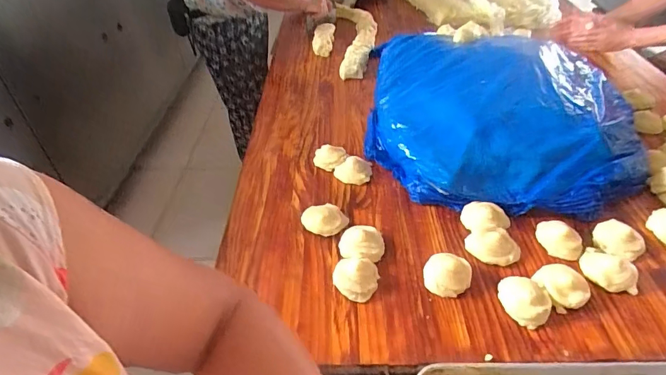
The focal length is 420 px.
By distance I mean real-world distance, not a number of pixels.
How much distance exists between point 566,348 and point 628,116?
62.9 centimetres

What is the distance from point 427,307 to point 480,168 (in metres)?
0.31

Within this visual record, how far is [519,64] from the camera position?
104.0 cm

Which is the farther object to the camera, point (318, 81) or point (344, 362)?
point (318, 81)

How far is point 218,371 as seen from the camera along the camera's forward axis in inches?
12.37

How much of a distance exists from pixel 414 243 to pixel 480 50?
59.7 cm

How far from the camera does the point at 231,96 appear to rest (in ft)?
5.45

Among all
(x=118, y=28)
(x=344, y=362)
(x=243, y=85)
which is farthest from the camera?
(x=118, y=28)

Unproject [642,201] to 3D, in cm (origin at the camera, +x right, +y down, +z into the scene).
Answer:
(64.3, 2.9, 86.3)

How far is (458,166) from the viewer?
83.4 cm

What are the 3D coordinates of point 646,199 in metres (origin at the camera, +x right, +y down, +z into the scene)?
(0.653, 0.024, 0.867)

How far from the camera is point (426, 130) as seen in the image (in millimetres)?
922

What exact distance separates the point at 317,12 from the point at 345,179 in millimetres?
773

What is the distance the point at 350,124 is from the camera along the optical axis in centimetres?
109.3

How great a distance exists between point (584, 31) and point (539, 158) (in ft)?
2.89

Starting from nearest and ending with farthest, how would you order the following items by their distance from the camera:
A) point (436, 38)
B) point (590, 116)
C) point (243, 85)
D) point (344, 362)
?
point (344, 362) < point (590, 116) < point (436, 38) < point (243, 85)

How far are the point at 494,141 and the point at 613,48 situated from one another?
34.04 inches

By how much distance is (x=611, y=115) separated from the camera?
0.92m

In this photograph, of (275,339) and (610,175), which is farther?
(610,175)

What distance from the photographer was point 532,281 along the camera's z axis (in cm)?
69.6

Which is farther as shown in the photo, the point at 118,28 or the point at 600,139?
the point at 118,28

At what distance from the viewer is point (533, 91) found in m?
0.95

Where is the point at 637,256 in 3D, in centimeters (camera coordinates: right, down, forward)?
(53.9, 12.2, 73.7)
